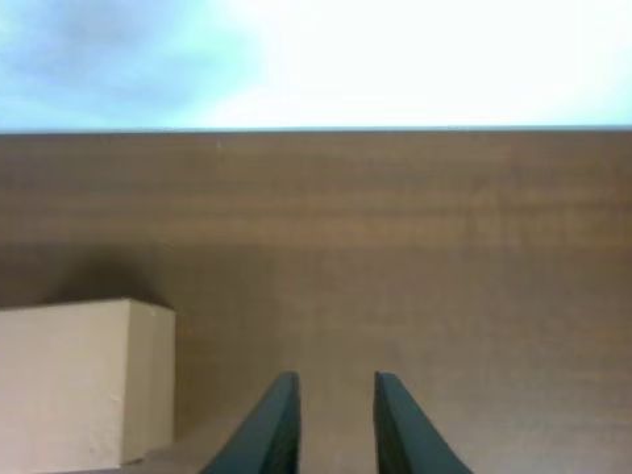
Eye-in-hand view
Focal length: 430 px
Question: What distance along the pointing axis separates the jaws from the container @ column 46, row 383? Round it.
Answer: 19 cm

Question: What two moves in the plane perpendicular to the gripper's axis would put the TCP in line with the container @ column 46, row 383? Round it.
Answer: 24 cm left and 19 cm down

